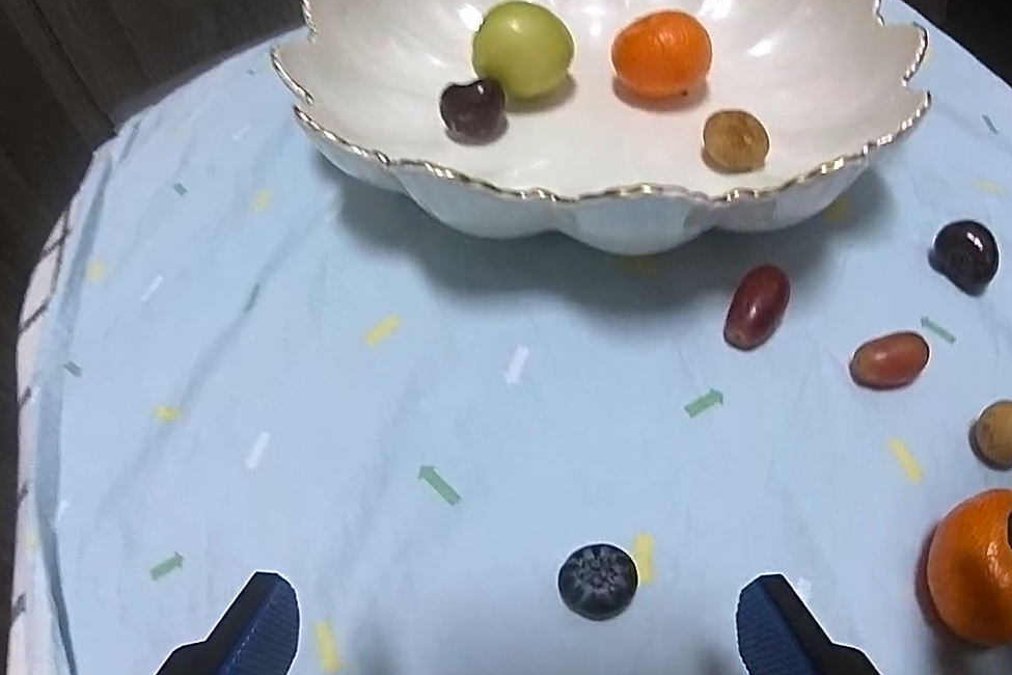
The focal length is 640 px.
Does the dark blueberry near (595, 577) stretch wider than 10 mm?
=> Yes.
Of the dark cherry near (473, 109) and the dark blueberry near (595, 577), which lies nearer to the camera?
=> The dark blueberry is closest.
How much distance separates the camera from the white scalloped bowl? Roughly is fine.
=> It's about 256 mm away.
